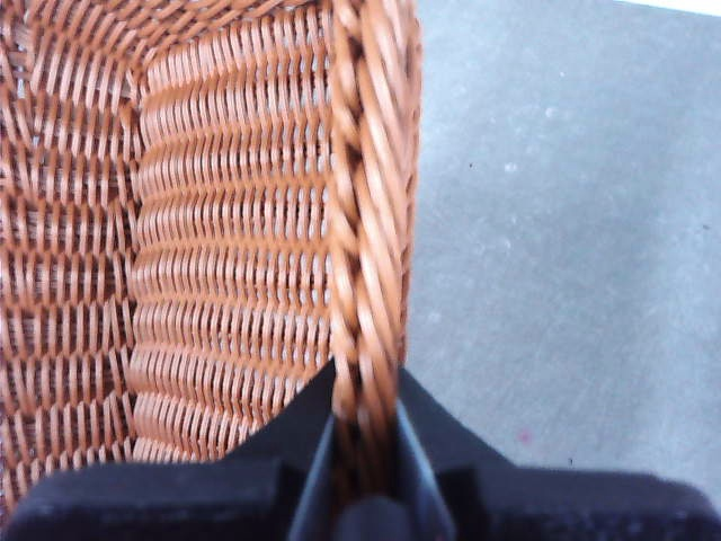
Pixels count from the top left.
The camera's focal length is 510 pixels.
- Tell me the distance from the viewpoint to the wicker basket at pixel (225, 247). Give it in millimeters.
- Around 191 mm.
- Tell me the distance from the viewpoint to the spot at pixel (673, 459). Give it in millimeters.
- Around 391 mm.
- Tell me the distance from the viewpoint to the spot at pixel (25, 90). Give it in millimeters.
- Around 198 mm.
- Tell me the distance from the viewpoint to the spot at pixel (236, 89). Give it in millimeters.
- Around 192 mm.
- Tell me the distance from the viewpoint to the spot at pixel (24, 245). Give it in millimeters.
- Around 202 mm.
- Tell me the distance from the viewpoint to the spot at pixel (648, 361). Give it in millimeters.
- Around 424 mm.
